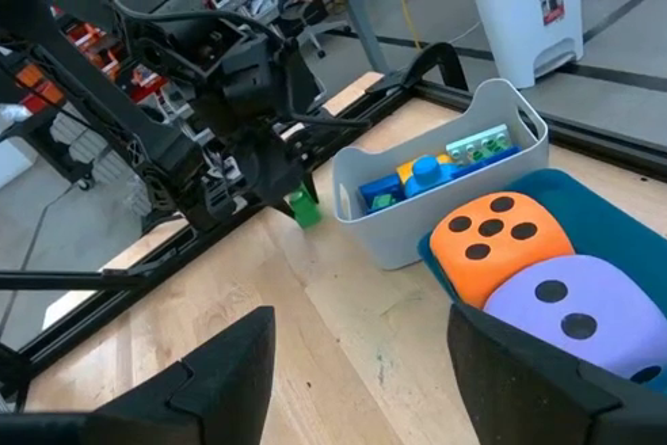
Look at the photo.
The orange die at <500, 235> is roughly 7.9 centimetres across.
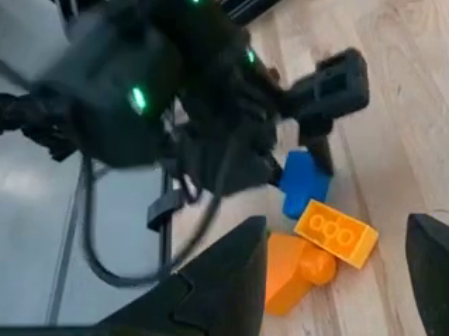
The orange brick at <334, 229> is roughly 3.2 centimetres across.
